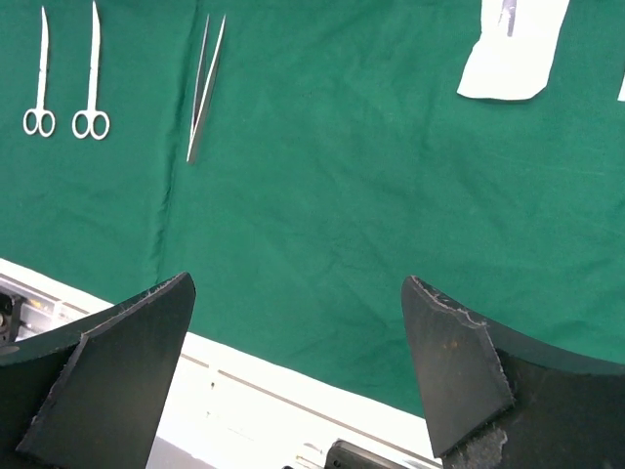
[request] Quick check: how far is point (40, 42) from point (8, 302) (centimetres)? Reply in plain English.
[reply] Approximately 31 cm.
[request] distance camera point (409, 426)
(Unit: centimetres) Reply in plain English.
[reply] Depth: 29 cm.
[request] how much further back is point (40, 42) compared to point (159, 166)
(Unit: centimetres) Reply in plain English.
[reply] Point (40, 42) is farther by 6 cm.
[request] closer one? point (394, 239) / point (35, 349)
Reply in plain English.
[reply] Pretty sure it's point (35, 349).
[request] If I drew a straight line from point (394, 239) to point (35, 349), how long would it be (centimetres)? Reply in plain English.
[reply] About 24 cm.
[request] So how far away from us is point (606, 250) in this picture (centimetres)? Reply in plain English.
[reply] Roughly 24 cm.
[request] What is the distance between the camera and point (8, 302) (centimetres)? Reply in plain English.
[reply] Somewhere near 46 cm.
